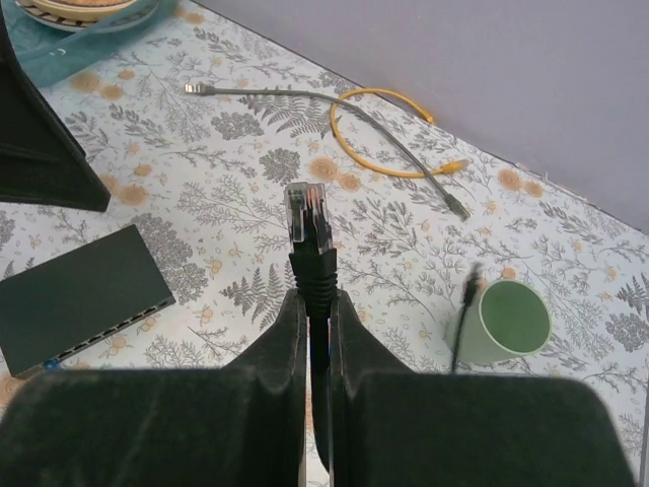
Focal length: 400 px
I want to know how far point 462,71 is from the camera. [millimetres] 567 millimetres or so.
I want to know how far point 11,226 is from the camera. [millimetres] 452 millimetres or so.
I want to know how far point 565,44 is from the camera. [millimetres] 481 millimetres or so.
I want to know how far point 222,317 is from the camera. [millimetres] 449 millimetres or so.
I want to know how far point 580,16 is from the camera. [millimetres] 453 millimetres or so.
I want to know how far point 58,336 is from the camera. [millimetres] 388 millimetres or so.
